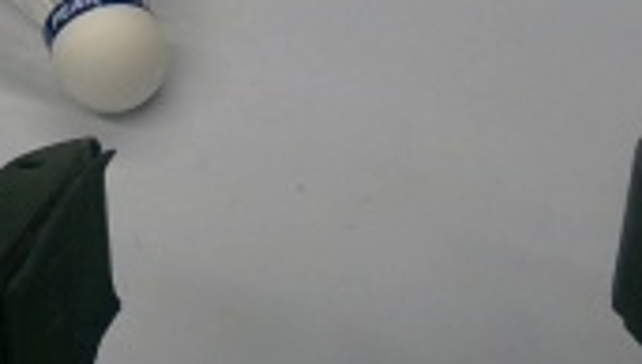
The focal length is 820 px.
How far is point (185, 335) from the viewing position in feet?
0.490

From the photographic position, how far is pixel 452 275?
0.501 ft

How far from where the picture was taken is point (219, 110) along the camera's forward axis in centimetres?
18.8

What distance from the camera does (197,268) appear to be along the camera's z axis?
0.159m

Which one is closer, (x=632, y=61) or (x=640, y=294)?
(x=640, y=294)

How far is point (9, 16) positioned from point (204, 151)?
83mm

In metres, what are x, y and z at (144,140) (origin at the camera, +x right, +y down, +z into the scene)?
(-0.040, -0.009, 0.184)

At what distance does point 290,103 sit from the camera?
0.188 metres

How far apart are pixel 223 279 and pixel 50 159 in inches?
2.74

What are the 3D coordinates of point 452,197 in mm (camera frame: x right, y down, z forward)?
(26, 3, 165)

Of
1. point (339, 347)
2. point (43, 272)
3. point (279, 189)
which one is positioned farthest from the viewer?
point (279, 189)

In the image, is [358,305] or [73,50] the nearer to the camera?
[358,305]

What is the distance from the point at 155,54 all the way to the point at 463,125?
0.230ft

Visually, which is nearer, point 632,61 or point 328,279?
point 328,279

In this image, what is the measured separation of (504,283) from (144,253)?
0.230 feet

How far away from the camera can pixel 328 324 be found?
0.486 feet

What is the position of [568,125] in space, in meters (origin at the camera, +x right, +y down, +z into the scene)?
(0.053, -0.012, 0.176)

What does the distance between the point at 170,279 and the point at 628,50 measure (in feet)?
0.380

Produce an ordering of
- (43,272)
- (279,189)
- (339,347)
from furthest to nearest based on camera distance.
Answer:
(279,189)
(339,347)
(43,272)

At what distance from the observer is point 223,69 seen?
0.648 feet

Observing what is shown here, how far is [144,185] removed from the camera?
17.5cm

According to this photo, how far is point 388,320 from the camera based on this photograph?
0.148 m

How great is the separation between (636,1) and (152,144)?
0.122 m
